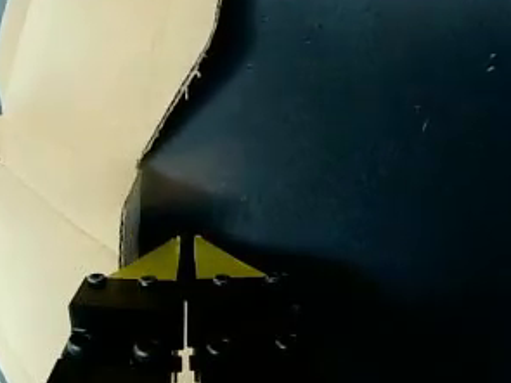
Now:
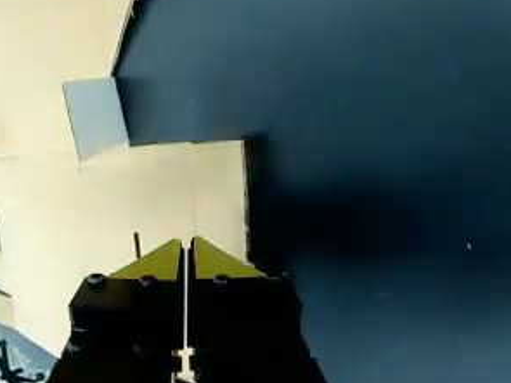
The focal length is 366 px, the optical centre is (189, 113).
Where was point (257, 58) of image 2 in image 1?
[355, 266]
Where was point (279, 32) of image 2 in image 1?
[409, 244]
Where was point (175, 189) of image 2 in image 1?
hidden
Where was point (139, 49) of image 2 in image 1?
[184, 147]
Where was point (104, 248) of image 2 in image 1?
hidden
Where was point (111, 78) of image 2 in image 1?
[133, 175]
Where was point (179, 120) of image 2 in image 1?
hidden
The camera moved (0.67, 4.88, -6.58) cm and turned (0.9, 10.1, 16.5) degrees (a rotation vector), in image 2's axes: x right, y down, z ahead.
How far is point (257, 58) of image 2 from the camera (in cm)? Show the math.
In image 1: (355, 266)
Lens distortion: too large to triangulate
Depth by eye ~ 14.6 cm
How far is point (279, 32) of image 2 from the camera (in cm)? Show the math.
In image 1: (409, 244)
Lens distortion: too large to triangulate
Depth by eye ~ 14.0 cm
